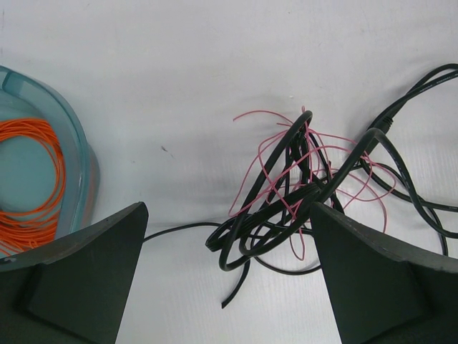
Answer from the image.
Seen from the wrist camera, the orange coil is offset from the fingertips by 20.2 cm left.
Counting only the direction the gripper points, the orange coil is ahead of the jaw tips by 5.1 cm.
